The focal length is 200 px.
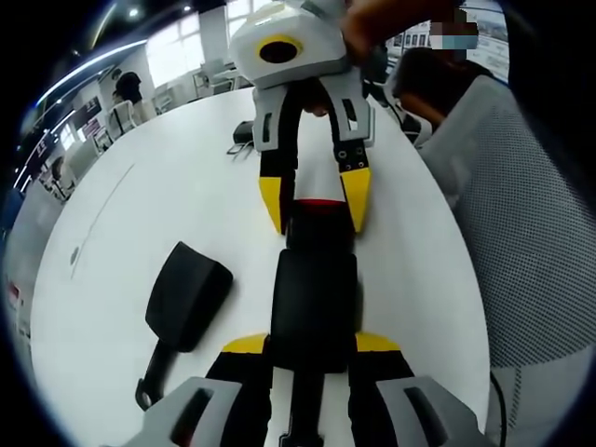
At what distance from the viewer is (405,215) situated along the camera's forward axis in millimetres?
175

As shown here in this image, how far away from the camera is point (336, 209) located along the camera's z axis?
0.478 ft

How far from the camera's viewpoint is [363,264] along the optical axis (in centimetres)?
15.0

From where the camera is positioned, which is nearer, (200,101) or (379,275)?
(379,275)

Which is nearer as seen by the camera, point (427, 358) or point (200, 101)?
point (427, 358)

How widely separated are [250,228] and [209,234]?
4.2cm

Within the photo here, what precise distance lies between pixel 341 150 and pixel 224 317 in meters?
0.15

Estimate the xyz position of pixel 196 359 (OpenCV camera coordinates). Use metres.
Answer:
(-0.082, 0.090, 0.109)

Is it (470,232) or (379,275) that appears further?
(470,232)

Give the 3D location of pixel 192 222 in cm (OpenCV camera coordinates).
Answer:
(-12.1, -1.7, 18.3)

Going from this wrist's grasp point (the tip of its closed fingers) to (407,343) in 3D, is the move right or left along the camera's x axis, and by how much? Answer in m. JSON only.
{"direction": "right", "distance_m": 0.068}

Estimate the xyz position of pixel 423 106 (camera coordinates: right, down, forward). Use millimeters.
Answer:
(503, -570, 601)

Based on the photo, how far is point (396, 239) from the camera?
16.1 centimetres

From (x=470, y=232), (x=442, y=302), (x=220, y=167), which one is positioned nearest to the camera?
(x=442, y=302)

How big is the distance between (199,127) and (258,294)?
40.6 centimetres

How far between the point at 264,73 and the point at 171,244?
17.8cm

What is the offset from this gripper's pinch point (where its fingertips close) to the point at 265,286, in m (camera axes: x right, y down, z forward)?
(-0.034, -0.022, 0.027)

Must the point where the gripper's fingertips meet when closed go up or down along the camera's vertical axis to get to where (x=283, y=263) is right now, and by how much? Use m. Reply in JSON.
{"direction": "up", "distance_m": 0.044}

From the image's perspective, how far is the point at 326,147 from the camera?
0.25 meters

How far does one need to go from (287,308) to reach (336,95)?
0.15 meters

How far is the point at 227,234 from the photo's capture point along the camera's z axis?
0.563ft

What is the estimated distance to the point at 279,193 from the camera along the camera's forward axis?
15.3cm

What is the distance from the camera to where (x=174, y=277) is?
0.12 metres

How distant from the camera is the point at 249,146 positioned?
0.26 m

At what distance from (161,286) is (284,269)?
97 mm

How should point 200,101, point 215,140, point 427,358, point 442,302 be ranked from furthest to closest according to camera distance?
point 200,101 > point 215,140 > point 442,302 > point 427,358

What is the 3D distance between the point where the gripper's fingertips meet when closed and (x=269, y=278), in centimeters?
5.2
